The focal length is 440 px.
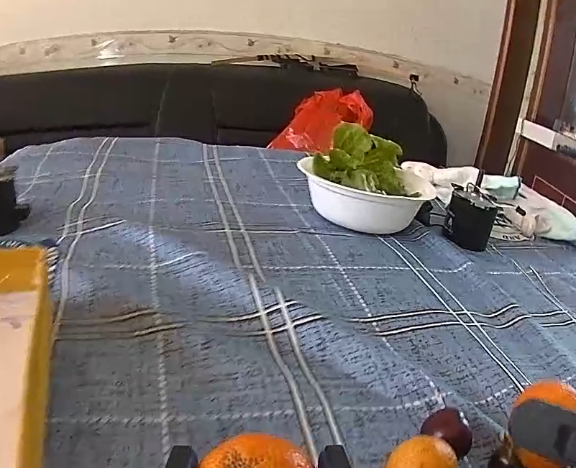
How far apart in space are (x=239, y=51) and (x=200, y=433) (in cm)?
164.7

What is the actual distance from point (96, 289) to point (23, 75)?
4.886 ft

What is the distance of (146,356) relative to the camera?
0.240 meters

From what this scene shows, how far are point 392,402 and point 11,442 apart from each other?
207 mm

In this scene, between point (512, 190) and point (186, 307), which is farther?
point (512, 190)

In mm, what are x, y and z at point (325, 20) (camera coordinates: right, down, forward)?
(157, -871, 1634)

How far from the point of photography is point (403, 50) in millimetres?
1725

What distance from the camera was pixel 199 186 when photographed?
0.528 m

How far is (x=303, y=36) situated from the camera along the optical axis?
164.4 centimetres

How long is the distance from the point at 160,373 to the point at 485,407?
19.5 centimetres

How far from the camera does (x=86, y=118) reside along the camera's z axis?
1377mm

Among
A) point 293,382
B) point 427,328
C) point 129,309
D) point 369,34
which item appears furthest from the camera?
point 369,34

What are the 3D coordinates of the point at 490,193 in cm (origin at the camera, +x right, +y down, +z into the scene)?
(29.1, -7.2, 59.5)

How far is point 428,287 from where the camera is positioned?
1.193 feet

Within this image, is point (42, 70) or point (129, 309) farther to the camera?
point (42, 70)

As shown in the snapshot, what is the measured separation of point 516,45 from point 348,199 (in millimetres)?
1562

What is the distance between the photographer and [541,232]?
55.8 centimetres

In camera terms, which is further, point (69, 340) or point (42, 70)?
point (42, 70)

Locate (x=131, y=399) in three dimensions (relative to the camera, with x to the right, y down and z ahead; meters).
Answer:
(-0.082, 0.084, 0.208)

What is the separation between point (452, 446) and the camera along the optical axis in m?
0.190

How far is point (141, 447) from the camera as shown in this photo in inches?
7.10

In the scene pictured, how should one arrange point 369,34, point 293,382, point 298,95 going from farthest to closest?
point 369,34, point 298,95, point 293,382

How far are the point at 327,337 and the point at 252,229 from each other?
0.571 ft
